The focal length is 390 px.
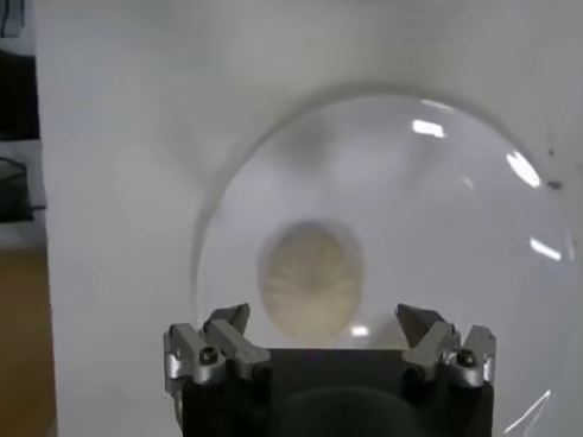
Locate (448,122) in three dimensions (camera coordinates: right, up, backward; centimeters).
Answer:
(13.1, 7.9, -31.8)

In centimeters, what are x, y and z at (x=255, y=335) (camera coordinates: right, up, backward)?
(-2.9, -9.5, -31.5)

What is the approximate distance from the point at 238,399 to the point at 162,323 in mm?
201

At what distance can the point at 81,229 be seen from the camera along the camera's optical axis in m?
0.31

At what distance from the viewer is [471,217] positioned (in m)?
0.32

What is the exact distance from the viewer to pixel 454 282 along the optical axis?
325 millimetres

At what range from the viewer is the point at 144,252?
0.32 metres

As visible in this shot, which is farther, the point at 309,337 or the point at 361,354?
the point at 309,337

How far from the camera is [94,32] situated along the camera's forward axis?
321 millimetres

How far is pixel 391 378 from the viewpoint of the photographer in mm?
145

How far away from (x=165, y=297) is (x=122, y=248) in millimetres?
52

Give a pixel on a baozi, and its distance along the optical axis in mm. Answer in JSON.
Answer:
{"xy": [311, 278], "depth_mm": 319}

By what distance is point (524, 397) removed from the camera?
1.030ft

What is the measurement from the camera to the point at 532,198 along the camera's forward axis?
1.044 ft

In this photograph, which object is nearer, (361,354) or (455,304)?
(361,354)

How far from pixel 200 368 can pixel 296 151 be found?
206mm

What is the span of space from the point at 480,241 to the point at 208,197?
23.1 centimetres
